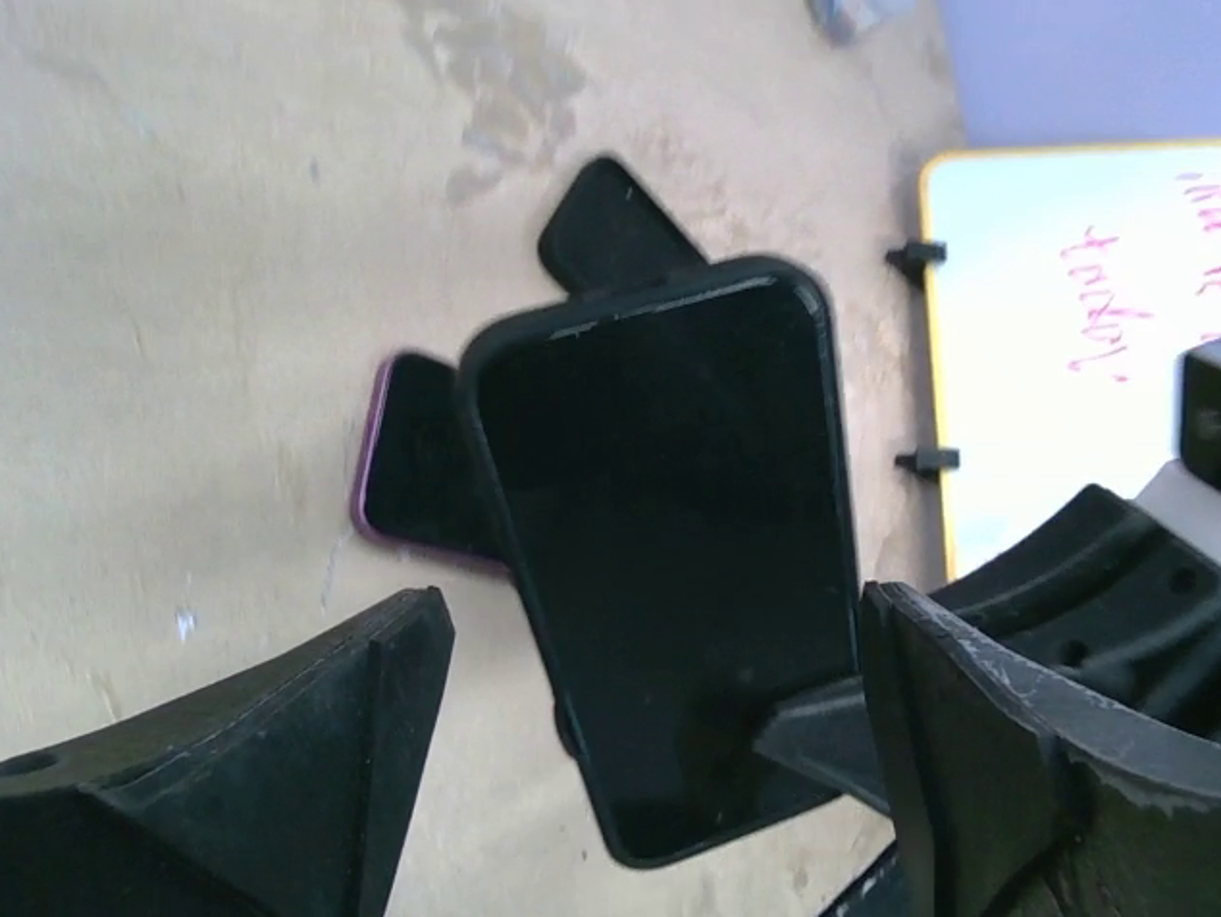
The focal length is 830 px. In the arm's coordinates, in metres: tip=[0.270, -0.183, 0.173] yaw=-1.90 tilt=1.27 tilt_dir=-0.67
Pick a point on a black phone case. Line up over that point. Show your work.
Black phone case: pixel (611, 237)
Where the gripper would land: (545, 615)
Error right in the picture ≈ 0.116 m
Error up in the picture ≈ 0.191 m
Picture right, in the arm's axes = (cos(yaw), sin(yaw)) = (cos(-1.90), sin(-1.90)) = (-0.323, -0.946)
Picture up, in the arm's axes = (-sin(yaw), cos(yaw)) = (0.946, -0.323)
Move = error right · picture right + error up · picture up = 0.116 · (-0.323, -0.946) + 0.191 · (0.946, -0.323) = (0.143, -0.171) m
New position = tip + move = (0.270, -0.183) + (0.143, -0.171) = (0.413, -0.354) m
Length of the move = √(0.143² + (-0.171)²) = 0.223 m
Lined up to begin with (within 0.02 m)? 0.223 ≥ 0.02, so no
